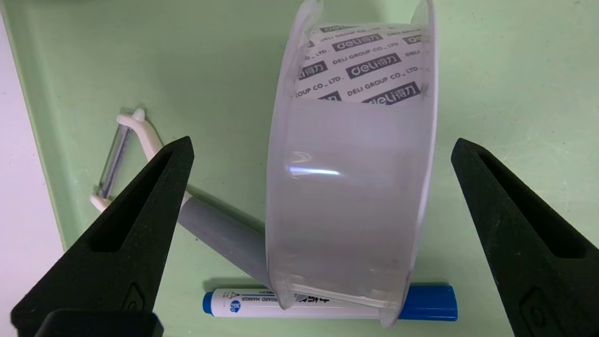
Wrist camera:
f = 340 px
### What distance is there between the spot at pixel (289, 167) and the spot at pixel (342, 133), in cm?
1.4 centimeters

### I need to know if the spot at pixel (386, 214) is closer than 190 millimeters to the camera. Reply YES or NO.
YES

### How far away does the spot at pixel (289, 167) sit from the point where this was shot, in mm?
77 millimeters

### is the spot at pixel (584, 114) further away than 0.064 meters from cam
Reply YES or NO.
YES

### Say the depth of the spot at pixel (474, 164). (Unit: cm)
10.5 centimeters

